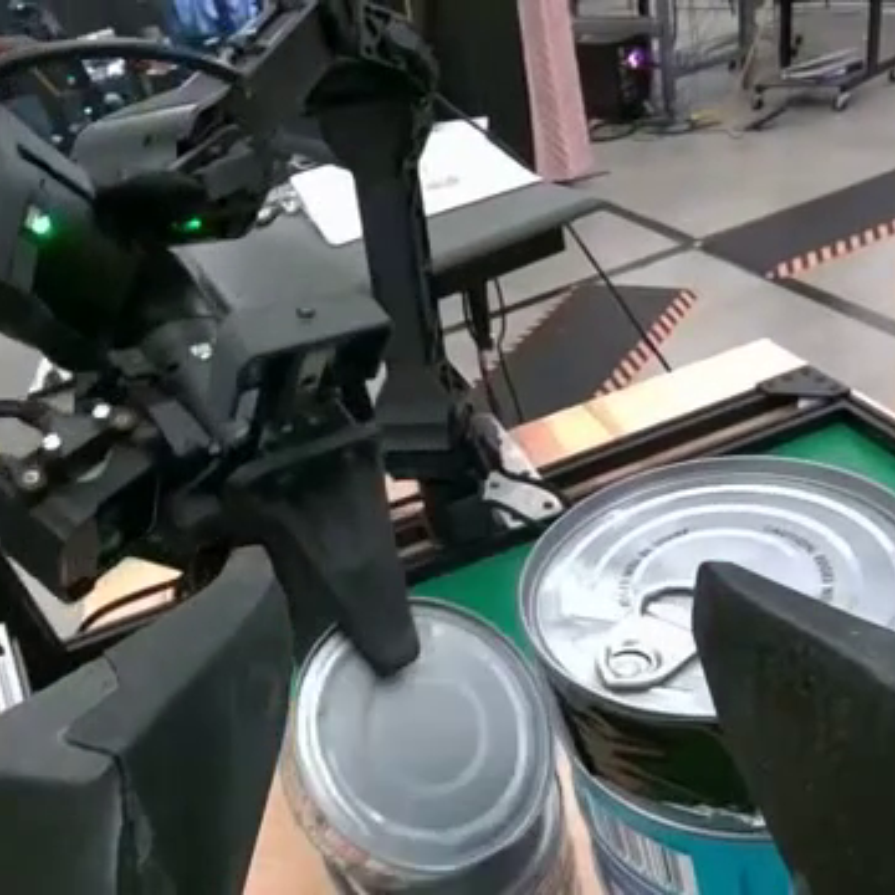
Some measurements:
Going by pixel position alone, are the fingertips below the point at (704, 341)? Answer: yes
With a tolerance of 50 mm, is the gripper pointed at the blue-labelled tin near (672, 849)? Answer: no
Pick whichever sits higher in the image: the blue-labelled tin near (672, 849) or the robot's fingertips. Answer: the robot's fingertips
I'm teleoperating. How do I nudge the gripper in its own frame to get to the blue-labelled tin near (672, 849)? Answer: 4.2 cm right, 8.0 cm down, 3.2 cm forward
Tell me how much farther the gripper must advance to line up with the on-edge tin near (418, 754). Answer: ~11.2 cm
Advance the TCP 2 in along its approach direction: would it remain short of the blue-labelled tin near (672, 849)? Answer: no
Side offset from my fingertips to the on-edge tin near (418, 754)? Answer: 1.1 cm left
